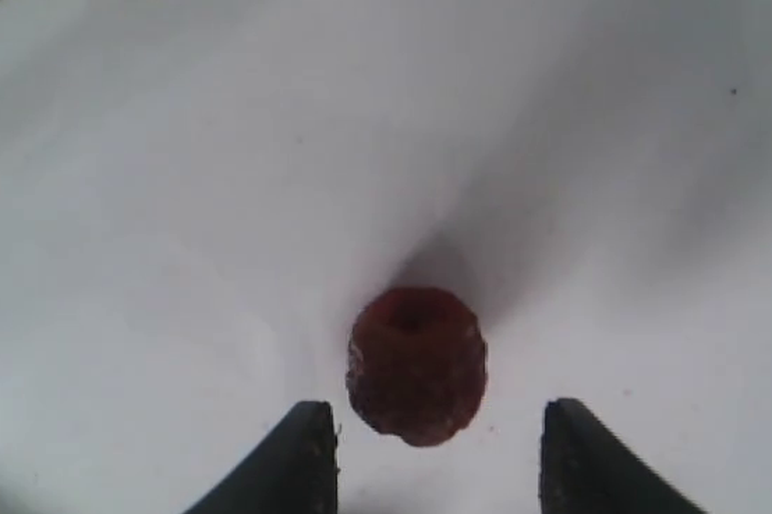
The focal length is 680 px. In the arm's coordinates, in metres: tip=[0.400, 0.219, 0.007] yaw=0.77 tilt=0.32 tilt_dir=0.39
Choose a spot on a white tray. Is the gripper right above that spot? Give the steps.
White tray: at (618, 146)
Going straight down, the gripper lands at: (438, 443)
Offset right in the image ≈ 0.042 m
Offset up in the image ≈ 0.044 m
Image right, in the arm's axes = (cos(yaw), sin(yaw)) = (cos(0.77), sin(0.77)) = (0.718, 0.696)
Image up, in the arm's axes = (-sin(yaw), cos(yaw)) = (-0.696, 0.718)
Move = offset right × image right + offset up × image up = 0.042 × (0.718, 0.696) + 0.044 × (-0.696, 0.718) = (0.000, 0.061) m
Target = tip + move = (0.400, 0.219) + (0.000, 0.061) = (0.400, 0.280) m
Distance to move = √(0.000² + 0.061²) = 0.061 m
Lined up (within 0.02 m)? 0.061 ≥ 0.02, so no
